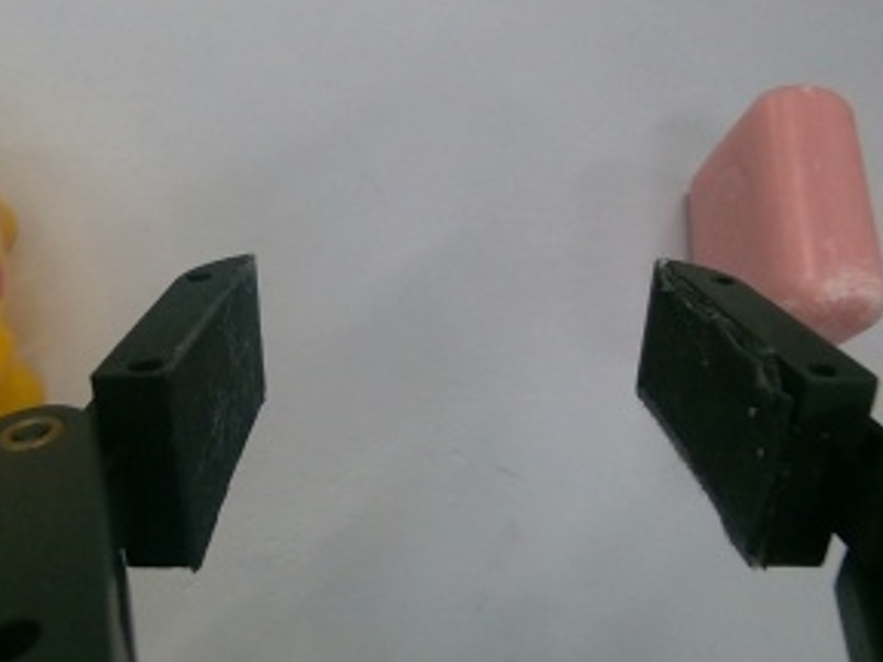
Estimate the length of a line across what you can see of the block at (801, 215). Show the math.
Real size ≈ 5.3 cm
Endpoints: (690, 238), (867, 203)
Apparent size = √((867 - 690)² + (238 - 203)²) = 180 px
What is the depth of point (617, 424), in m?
0.20
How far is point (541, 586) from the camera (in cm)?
17.9
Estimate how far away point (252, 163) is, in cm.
22.9
